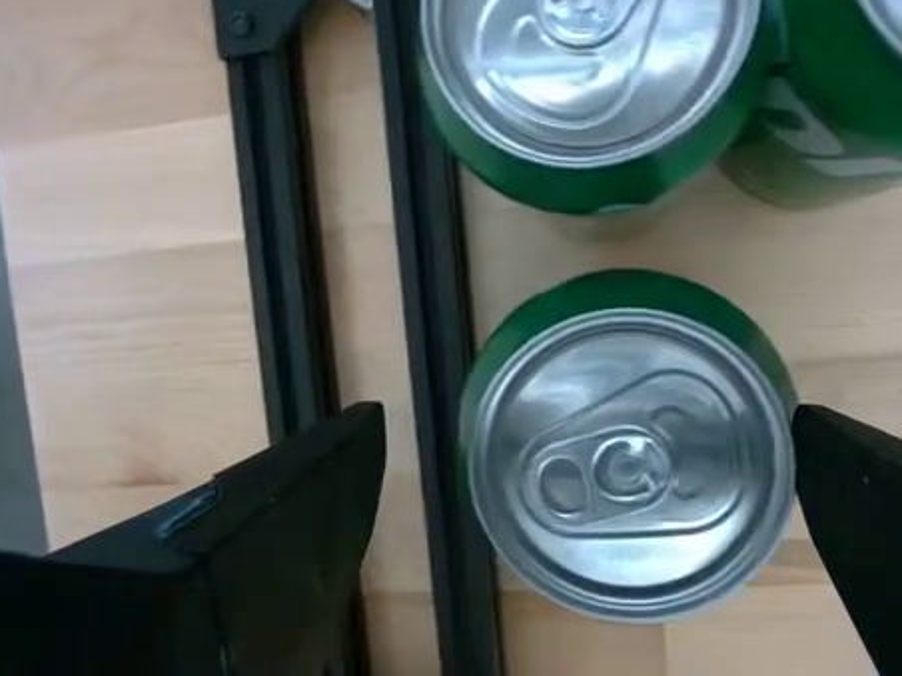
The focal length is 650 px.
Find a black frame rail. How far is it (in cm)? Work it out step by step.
Pixel: (438, 336)
Endpoints: (406, 320), (472, 313)
Apparent span = sqrt((472 - 406)^2 + (320 - 313)^2) = 66 px
Actual span: about 2.4 cm
Distance from the camera = focal length * actual span / apparent span = 650 * 2.4 / 66 = 23.6 cm
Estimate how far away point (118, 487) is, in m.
0.28
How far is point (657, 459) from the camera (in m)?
0.12
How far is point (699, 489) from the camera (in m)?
0.11
